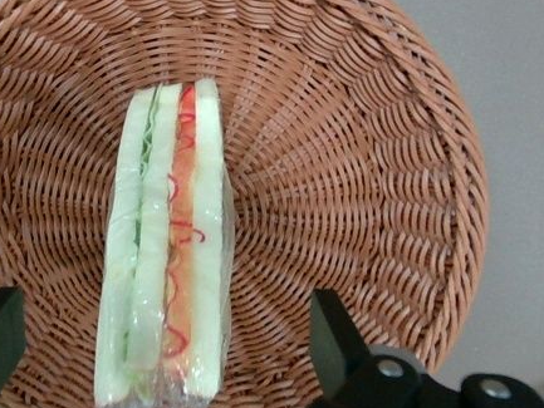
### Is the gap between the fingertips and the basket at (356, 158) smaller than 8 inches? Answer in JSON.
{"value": true}

